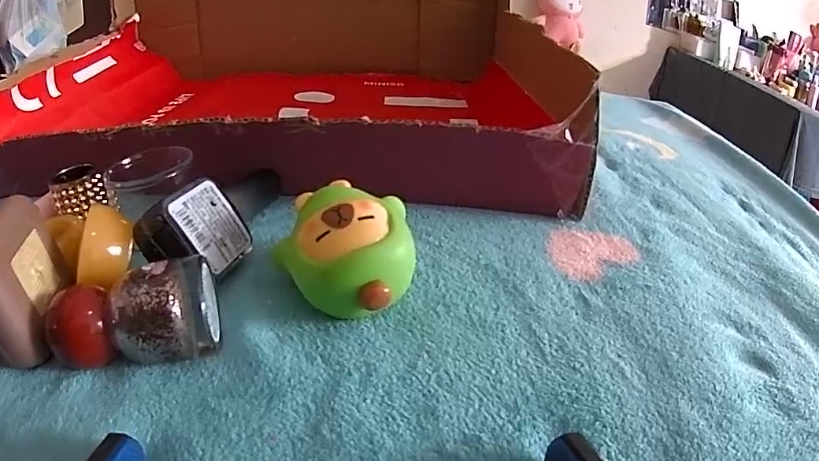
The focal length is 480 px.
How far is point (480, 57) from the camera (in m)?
0.390
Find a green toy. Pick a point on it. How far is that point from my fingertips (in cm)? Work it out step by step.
Where the fingertips would meet: at (347, 433), depth ≈ 12.9 cm
Green toy: at (350, 258), depth ≈ 14.0 cm
Forward = object depth - fingertip depth = 14.0 - 12.9 = 1.1 cm
Right of the fingertips ≈ 0.1 cm
Down from the fingertips ≈ -4.9 cm
Straight-line distance = √(forward² + right² + down²) = √(1.1² + 0.1² + (-4.9)²) = 5.0 cm
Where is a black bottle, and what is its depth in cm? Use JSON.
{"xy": [196, 225], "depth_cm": 15.8}
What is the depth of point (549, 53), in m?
0.227
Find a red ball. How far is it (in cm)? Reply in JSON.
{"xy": [81, 335], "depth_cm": 12.6}
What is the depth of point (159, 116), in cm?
34.0
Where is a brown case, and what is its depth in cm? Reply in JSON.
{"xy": [0, 281], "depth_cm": 11.6}
